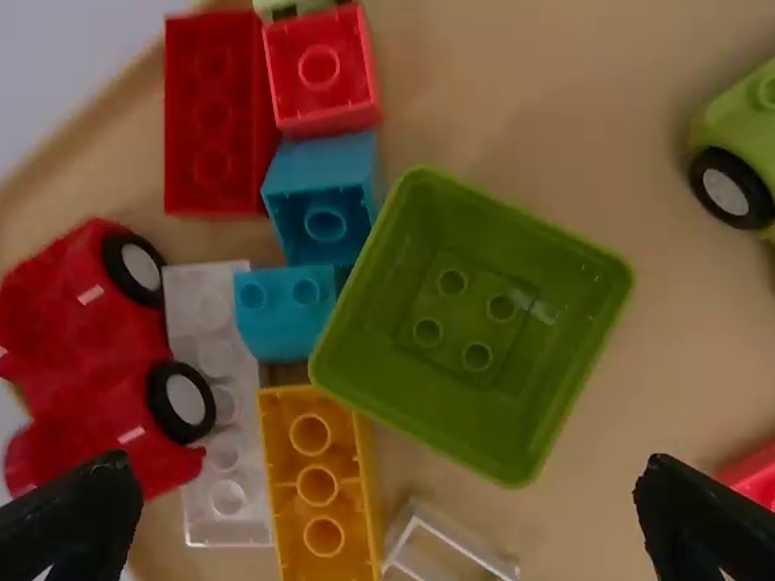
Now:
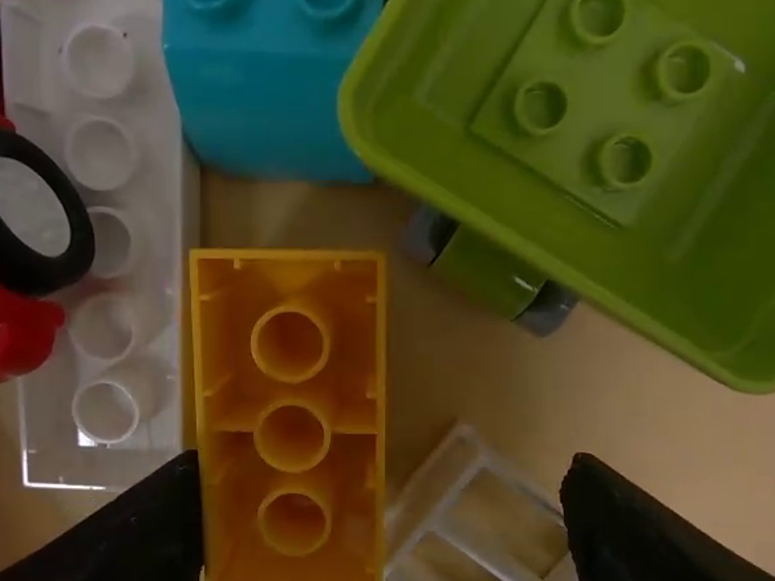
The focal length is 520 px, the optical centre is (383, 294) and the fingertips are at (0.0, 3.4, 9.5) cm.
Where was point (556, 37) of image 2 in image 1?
[431, 296]
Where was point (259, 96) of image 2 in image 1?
[284, 340]
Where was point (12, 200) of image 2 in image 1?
[178, 398]
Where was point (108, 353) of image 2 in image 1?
[227, 465]
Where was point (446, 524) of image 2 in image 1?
[403, 560]
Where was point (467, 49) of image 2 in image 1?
[386, 305]
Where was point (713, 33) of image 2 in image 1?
[520, 283]
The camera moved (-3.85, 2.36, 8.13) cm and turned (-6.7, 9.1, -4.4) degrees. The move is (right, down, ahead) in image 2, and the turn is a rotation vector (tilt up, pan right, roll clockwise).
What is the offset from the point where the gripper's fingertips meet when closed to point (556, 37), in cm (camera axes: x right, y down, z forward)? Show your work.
Same point in image 1: (431, 296)
Lens distortion: small
Without the rotation = (431, 296) rotated by (6.7, -9.1, 4.4) degrees = (350, 235)
Shift in x = 350 - 556 = -206 px
Pixels from centre = 350 - 383 = -33 px
Depth = (focal length * move right - pixels from centre * move ahead) / shift = (520 * (-3.85) - (-33) * 8.13) / (-206) = (-2002 - (-268.29)) / (-206) = -1733.71 / (-206) = 8.4 cm
Right of the camera = (x - centre x) * depth / focal length = (556 - 383) * 8.4 / 520 = 2.8 cm
Down from the camera = (y - centre y) * depth / focal length = (37 - 294) * 8.4 / 520 = -4.2 cm
From the fingertips = (right, down, depth) - fingertips = (2.8, -4.2, 8.4) - (0.0, 3.4, 9.5) = (2.8, -7.6, -1.1) cm
Between the fingers? no
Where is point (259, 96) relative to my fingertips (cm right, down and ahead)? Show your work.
Same point in image 1: (284, 340)
Lens distortion: small
Without the rotation = (284, 340) rotated by (6.7, -9.1, 4.4) degrees = (194, 268)
Shift in y = 268 - 96 = 172 px
Pixels from centre = 268 - 294 = -26 px
Depth = (focal length * move down - pixels from centre * move ahead) / shift = (520 * 2.36 - (-26) * 8.13) / 172 = (1227.2 - (-211.38)) / 172 = 1438.58 / 172 = 8.4 cm
Right of the camera = (x - centre x) * depth / focal length = (259 - 383) * 8.4 / 520 = -2.0 cm
Down from the camera = (y - centre y) * depth / focal length = (96 - 294) * 8.4 / 520 = -3.2 cm
From the fingertips = (right, down, depth) - fingertips = (-2.0, -3.2, 8.4) - (0.0, 3.4, 9.5) = (-2.0, -6.6, -1.1) cm
Between the fingers? no
